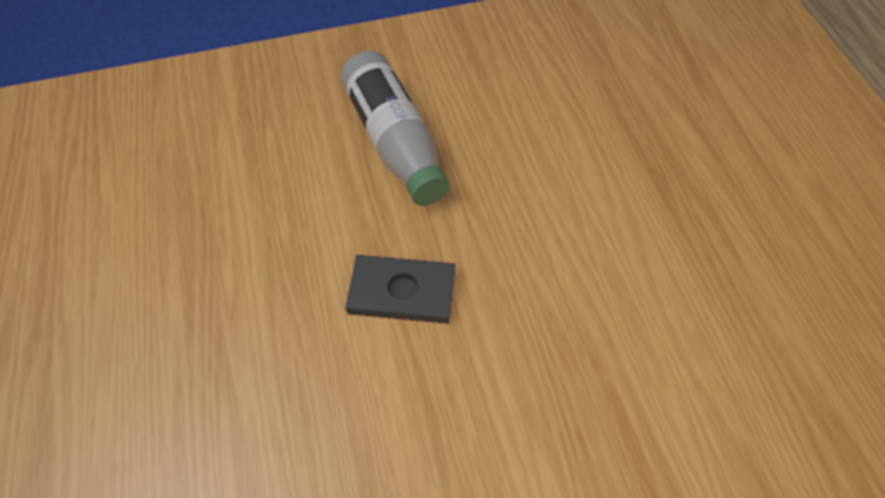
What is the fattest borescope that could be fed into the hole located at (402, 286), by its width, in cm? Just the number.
2.1

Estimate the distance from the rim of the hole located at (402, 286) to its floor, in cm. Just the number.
0.8

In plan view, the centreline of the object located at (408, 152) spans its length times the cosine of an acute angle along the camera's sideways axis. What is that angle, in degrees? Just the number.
65

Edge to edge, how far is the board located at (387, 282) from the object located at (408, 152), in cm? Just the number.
4.5

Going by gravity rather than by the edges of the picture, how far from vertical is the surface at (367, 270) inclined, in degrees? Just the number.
90

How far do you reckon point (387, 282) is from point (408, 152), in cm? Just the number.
9.8

